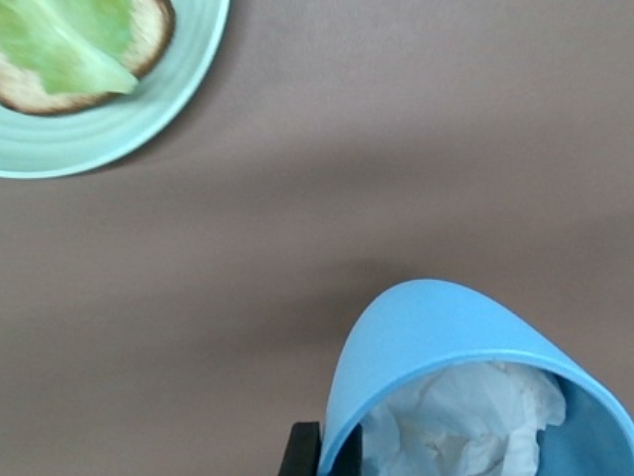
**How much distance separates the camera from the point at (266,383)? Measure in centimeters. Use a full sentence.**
The range from the camera to the point at (266,383) is 33.2 cm.

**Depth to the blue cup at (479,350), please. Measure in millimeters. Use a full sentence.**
The blue cup at (479,350) lies at roughly 133 mm from the camera.

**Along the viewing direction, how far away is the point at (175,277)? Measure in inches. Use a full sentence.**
The point at (175,277) appears at a camera distance of 12.5 in.

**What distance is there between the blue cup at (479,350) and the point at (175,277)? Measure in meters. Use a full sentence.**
The segment joining the blue cup at (479,350) and the point at (175,277) has a length of 0.216 m.

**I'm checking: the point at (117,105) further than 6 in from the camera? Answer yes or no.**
Yes

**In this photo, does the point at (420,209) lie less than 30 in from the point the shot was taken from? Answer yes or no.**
Yes

